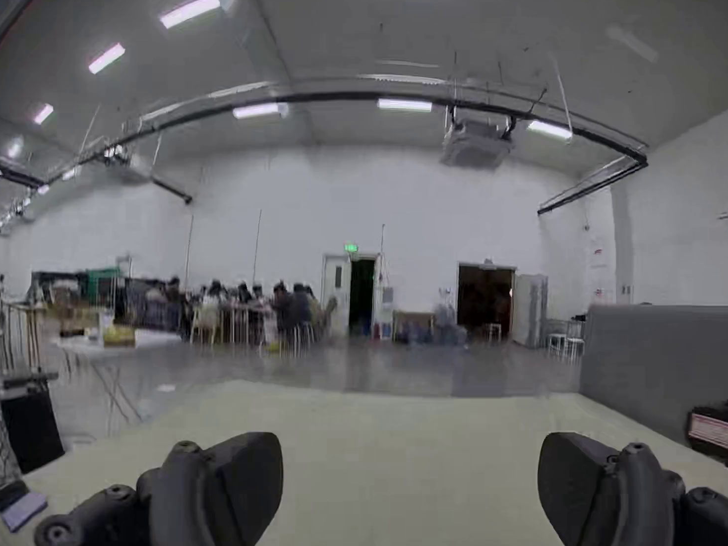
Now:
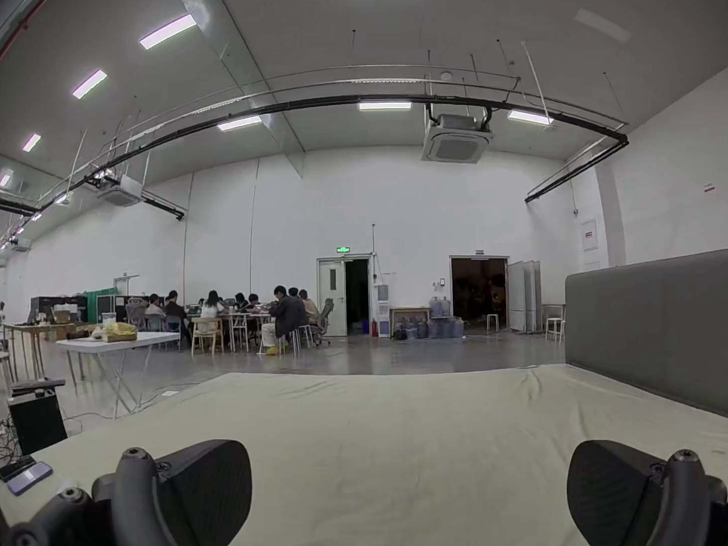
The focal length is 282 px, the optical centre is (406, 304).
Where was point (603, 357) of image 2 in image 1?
[620, 394]
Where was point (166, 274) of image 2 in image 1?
[169, 258]
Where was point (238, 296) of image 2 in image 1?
[241, 287]
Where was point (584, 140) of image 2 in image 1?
[603, 157]
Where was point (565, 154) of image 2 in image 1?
[582, 169]
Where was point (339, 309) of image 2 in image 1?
[342, 309]
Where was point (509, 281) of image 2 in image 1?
[515, 293]
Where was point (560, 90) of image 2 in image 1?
[584, 105]
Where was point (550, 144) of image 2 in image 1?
[567, 157]
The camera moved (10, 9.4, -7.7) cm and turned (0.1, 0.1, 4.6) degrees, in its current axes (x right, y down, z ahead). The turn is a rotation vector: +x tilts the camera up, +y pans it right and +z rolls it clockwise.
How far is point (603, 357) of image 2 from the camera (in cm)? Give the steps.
In image 1: (620, 394)
Lens distortion: too large to triangulate
Depth ≈ 112.4 cm
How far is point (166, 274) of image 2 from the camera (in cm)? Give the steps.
In image 1: (169, 258)
Lens distortion: too large to triangulate
Depth ≈ 672.5 cm
